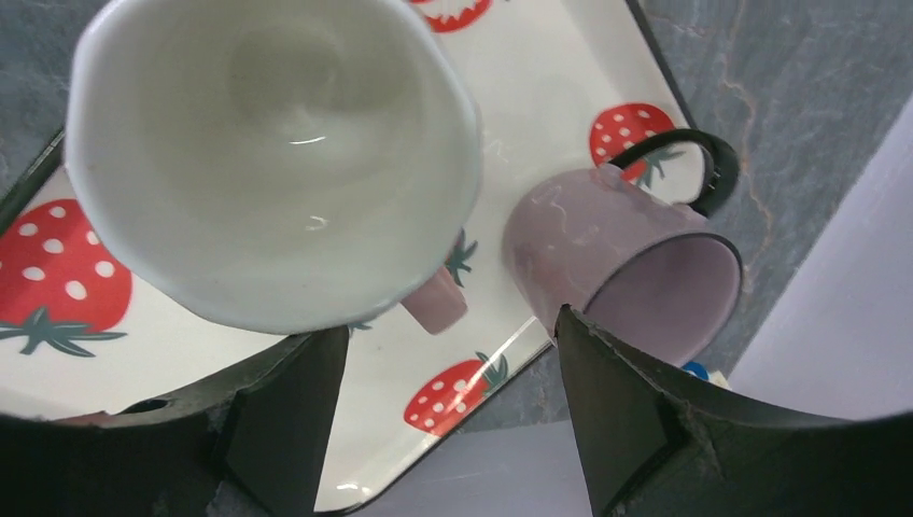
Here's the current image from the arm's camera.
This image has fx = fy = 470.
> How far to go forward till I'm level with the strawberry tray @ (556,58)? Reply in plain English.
Looking down the gripper's axis, the fingertips are behind the strawberry tray @ (556,58) by 13.3 cm.
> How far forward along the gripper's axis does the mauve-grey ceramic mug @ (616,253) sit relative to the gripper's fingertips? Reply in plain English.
Measured along the approach axis, the fingertips are short of the mauve-grey ceramic mug @ (616,253) by 3.9 cm.
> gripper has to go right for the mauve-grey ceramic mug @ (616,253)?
Yes.
